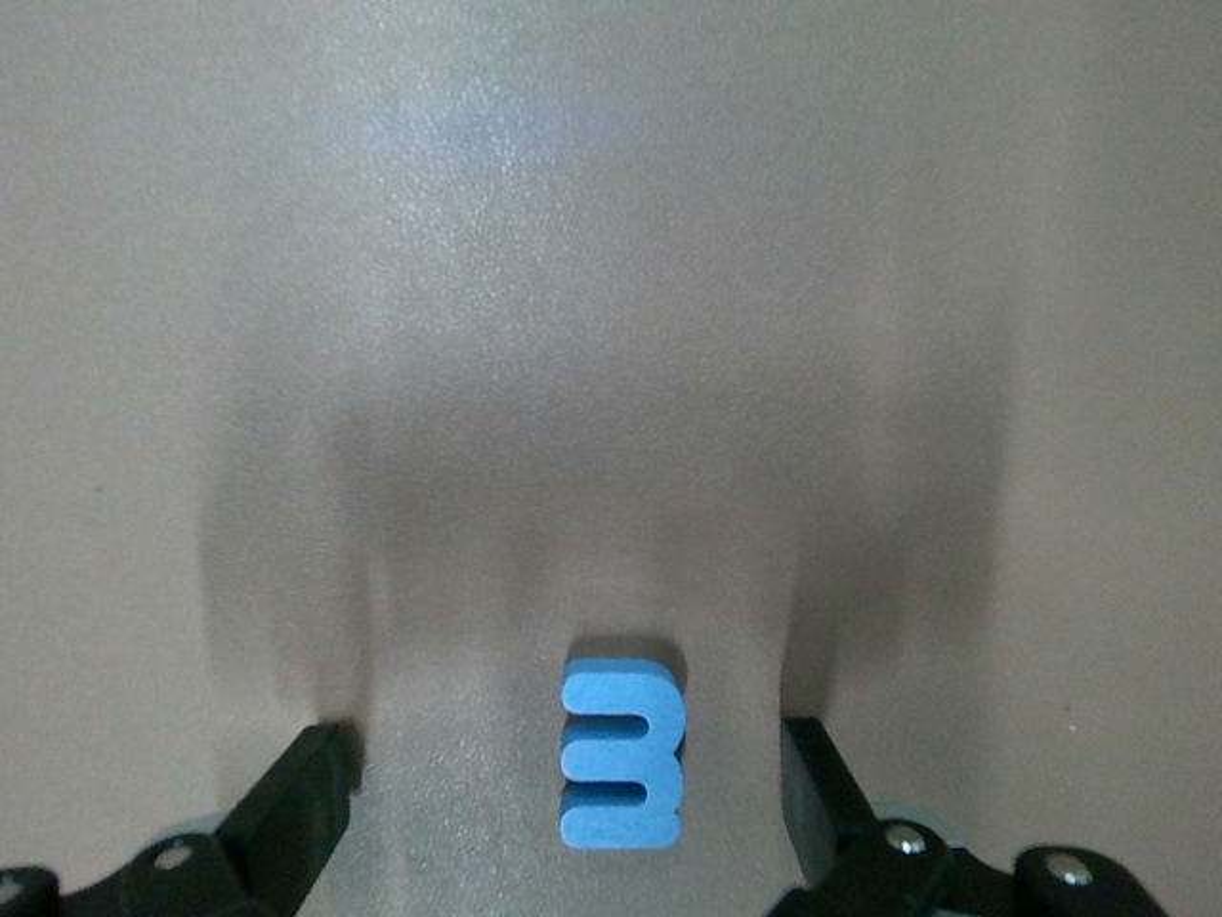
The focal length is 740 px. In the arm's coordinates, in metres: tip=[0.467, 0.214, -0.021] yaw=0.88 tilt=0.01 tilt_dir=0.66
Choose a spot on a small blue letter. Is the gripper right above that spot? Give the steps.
Small blue letter: pixel (617, 753)
Going straight down, the gripper lands at: (566, 730)
Gap right in the picture ~ 0.011 m
Gap up in the picture ~ 0.004 m
Picture right, in the arm's axes = (cos(yaw), sin(yaw)) = (cos(0.88), sin(0.88)) = (0.637, 0.771)
Picture up, in the arm's axes = (-sin(yaw), cos(yaw)) = (-0.771, 0.637)
Move = gap right * picture right + gap up * picture up = 0.011 * (0.637, 0.771) + 0.004 * (-0.771, 0.637) = (0.004, 0.011) m
Goal = tip + move = (0.467, 0.214) + (0.004, 0.011) = (0.471, 0.225) m
Length of the move = sqrt(0.004**2 + 0.011**2) = 0.012 m
Lined up (within 0.02 m)? 0.012 < 0.02, so yes
